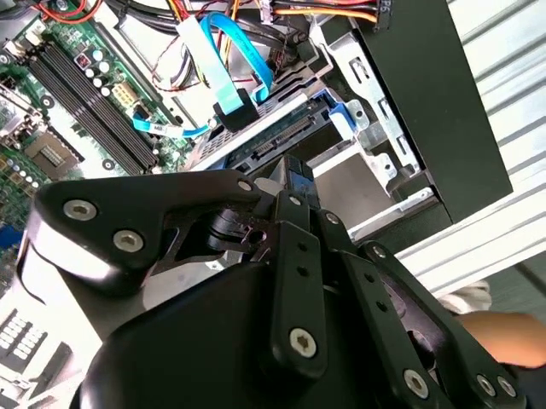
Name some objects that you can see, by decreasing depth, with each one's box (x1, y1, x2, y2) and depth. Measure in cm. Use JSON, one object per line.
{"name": "green circuit board", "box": [0, 19, 192, 231], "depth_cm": 33.4}
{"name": "blue ribbon cable", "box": [132, 116, 209, 138], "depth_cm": 27.1}
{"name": "black cable bundle", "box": [105, 0, 309, 49], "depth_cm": 24.4}
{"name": "blue ribbon cable", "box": [200, 12, 273, 103], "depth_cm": 17.3}

